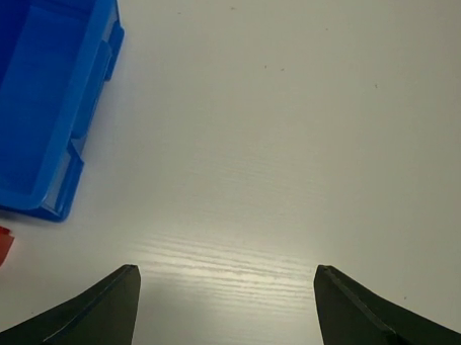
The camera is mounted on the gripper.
Hit the blue tray at pixel (x=28, y=36) sideways toward the farthest side edge of the frame. Which way is that, left or right?
a. left b. right
b. right
To move the blue tray at pixel (x=28, y=36) toward the frame edge it is already nearest, should the wrist yaw right or left?
a. right b. left
a. right
